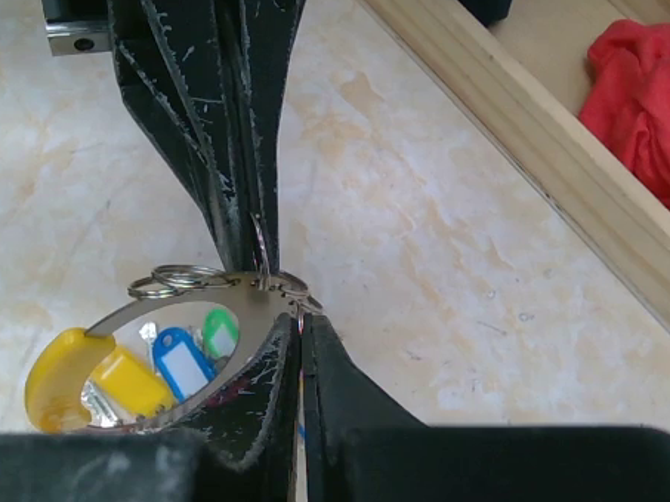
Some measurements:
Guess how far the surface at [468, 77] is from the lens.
Approx. 0.408 m
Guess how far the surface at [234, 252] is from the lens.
Approx. 0.162 m
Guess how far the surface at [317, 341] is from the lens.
Approx. 0.121 m
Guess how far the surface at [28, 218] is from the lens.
Approx. 0.314 m
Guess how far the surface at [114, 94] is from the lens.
Approx. 0.364 m
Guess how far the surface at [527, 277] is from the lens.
Approx. 0.374 m
